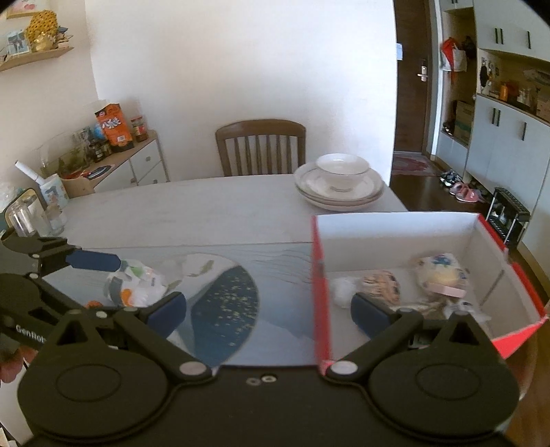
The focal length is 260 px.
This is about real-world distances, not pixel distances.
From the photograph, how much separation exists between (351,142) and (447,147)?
1825 mm

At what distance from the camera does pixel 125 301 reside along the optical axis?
0.323 m

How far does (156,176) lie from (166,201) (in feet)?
2.407

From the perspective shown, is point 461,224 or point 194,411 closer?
point 194,411

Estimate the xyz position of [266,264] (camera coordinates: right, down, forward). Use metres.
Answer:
(-0.005, 0.049, 0.408)

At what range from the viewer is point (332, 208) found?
0.481 meters

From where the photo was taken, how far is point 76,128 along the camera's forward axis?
0.927 metres

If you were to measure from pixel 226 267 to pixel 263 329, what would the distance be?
13.6 cm

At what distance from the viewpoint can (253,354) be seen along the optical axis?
0.936 feet

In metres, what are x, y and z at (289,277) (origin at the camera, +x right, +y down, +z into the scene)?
(0.029, 0.065, 0.382)

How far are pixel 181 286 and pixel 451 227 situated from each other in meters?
0.428

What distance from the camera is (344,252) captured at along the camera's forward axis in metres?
0.353

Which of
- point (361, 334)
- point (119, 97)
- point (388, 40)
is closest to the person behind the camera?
point (361, 334)

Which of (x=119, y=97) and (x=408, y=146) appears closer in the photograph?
(x=119, y=97)

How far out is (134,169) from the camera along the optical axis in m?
1.032

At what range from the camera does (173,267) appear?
42.3 centimetres

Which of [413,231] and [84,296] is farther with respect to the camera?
[84,296]

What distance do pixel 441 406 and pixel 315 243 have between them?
0.262m

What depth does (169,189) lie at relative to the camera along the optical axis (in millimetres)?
670

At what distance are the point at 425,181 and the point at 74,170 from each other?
2685 millimetres

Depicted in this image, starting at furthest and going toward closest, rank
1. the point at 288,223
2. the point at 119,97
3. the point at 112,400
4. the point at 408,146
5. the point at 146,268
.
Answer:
the point at 408,146 → the point at 119,97 → the point at 288,223 → the point at 146,268 → the point at 112,400

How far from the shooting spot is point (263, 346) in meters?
0.294

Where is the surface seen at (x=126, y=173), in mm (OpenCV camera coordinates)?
(-627, -264, 966)
